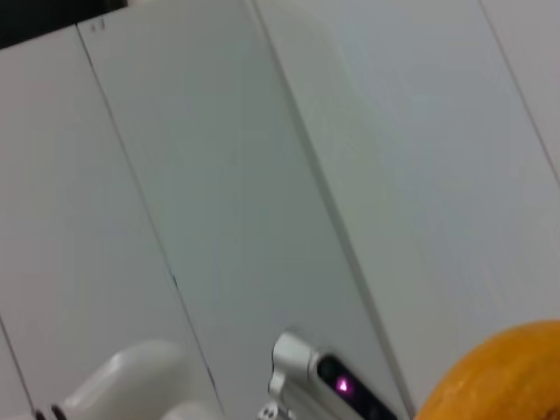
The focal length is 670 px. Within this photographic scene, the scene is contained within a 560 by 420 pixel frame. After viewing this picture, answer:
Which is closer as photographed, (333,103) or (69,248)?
(333,103)

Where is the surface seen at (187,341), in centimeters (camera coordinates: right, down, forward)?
(-19.4, 27.7, 141.4)

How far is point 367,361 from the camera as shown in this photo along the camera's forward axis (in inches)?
53.76

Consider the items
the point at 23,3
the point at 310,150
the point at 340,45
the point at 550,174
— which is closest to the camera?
the point at 550,174

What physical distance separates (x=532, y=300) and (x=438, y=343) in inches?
12.80

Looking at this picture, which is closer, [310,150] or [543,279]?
[543,279]

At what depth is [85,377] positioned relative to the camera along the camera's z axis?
142.0cm

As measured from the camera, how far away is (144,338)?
142.1cm

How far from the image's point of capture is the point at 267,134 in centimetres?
136.5

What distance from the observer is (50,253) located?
141.8 cm

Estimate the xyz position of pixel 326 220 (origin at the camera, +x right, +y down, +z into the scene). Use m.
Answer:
(0.095, 0.020, 1.371)

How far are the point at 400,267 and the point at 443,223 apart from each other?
22.8 centimetres

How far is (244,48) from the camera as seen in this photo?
4.437 ft

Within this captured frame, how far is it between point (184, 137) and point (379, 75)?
24.35 inches

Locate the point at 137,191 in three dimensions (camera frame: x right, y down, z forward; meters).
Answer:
(-0.297, -0.039, 1.405)

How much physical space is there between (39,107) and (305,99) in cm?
59.0

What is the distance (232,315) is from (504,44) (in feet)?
3.08

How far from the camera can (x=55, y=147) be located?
1408mm

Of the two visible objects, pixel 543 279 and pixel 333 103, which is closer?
pixel 543 279

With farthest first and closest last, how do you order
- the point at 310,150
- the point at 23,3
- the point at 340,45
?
the point at 23,3
the point at 310,150
the point at 340,45

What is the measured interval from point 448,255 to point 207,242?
65.0cm

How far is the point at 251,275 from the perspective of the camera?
140.3 centimetres

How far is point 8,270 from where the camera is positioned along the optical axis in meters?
1.42
